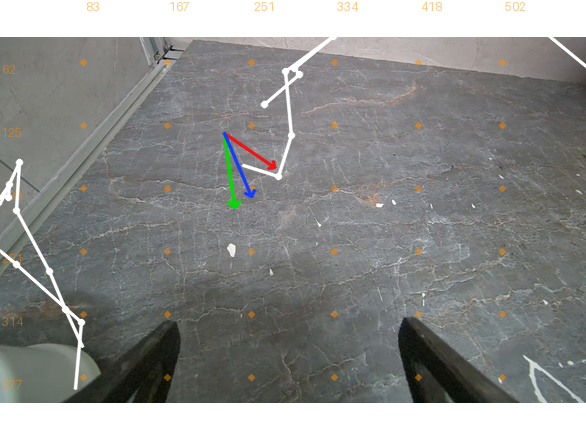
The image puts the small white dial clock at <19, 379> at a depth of 8.9 centimeters.
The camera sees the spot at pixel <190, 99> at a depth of 26.4 centimeters.
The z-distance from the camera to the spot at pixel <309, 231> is 18.3 centimeters.
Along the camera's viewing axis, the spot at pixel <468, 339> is 14.8 centimeters out.
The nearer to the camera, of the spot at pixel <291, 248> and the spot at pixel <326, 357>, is the spot at pixel <326, 357>.
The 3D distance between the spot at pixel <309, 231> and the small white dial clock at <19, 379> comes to 15.9 centimeters.
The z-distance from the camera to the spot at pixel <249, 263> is 16.6 centimeters.
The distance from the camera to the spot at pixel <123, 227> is 17.5 centimeters.
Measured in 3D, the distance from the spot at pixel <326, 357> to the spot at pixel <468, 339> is 9.1 centimeters.
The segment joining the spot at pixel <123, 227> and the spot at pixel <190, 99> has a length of 16.7 centimeters.
